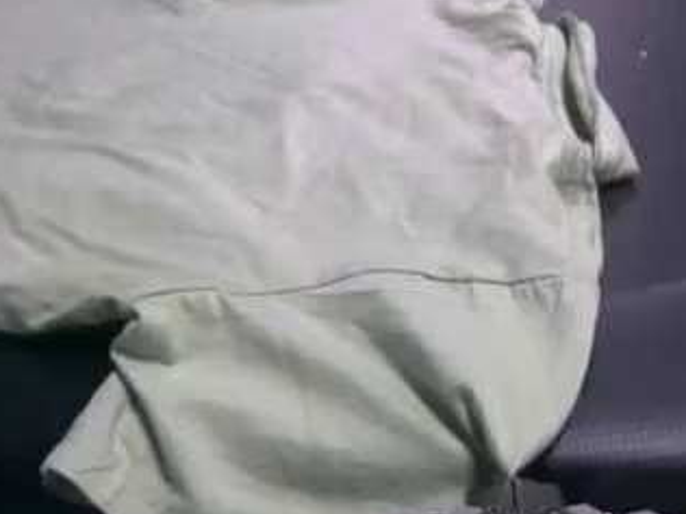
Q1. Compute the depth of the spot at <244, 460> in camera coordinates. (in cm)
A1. About 23.6 cm

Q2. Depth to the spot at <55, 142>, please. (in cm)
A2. About 41.7 cm

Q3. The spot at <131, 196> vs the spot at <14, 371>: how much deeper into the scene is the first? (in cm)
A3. About 6.8 cm

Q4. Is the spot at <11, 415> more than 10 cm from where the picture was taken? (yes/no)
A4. Yes

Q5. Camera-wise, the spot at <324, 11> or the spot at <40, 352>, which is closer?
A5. The spot at <40, 352>

